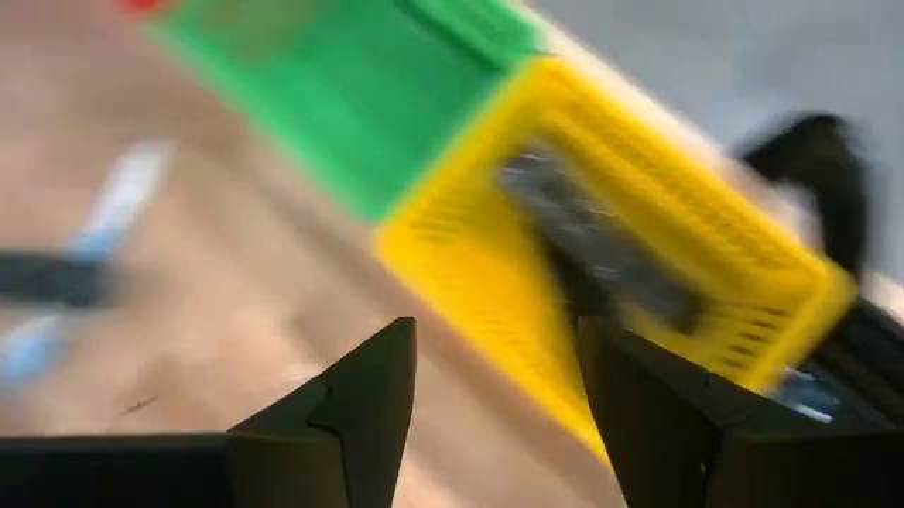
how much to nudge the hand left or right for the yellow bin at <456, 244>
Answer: left: 13 millimeters
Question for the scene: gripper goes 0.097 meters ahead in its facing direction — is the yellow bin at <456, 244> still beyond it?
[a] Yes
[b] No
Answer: [a] Yes
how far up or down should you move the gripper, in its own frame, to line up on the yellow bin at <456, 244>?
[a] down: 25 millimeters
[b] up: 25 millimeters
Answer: [a] down: 25 millimeters
